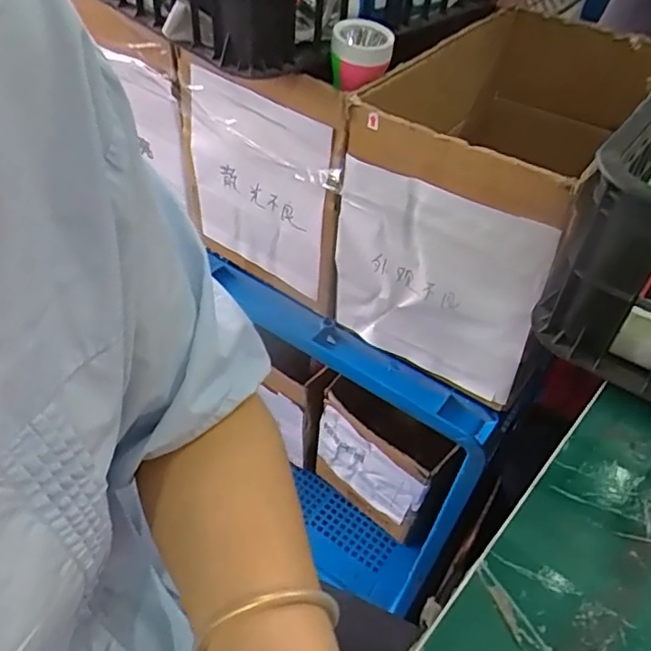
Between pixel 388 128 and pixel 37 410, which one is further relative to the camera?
pixel 388 128

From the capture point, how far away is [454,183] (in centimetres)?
46.4

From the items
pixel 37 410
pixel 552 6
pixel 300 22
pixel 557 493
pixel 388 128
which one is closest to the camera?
pixel 37 410

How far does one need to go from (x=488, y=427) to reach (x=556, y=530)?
28.8 cm

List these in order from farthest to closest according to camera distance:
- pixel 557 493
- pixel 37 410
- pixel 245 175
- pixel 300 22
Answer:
1. pixel 245 175
2. pixel 300 22
3. pixel 557 493
4. pixel 37 410

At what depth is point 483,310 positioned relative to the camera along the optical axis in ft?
1.698

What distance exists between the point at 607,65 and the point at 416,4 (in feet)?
0.733

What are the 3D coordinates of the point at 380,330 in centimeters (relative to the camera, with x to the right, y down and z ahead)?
(6.0, 0.6, 62.5)

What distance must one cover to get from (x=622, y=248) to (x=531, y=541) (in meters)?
0.172

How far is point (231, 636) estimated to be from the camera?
22.3 centimetres

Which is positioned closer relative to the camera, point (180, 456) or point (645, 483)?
point (180, 456)

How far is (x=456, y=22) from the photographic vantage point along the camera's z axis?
0.599m

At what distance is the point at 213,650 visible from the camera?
0.747ft

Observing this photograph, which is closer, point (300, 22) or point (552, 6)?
point (300, 22)

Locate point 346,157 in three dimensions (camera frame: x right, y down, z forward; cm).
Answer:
(1.9, -14.9, 52.4)

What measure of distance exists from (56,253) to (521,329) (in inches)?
16.16

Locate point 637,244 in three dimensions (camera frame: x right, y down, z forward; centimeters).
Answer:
(17.2, -4.5, 31.7)

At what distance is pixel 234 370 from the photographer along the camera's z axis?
0.989 feet

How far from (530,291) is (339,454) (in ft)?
1.940

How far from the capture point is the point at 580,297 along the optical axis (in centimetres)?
37.2

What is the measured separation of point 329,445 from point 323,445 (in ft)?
0.050

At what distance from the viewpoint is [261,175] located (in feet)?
1.967

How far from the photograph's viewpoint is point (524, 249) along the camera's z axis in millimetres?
463
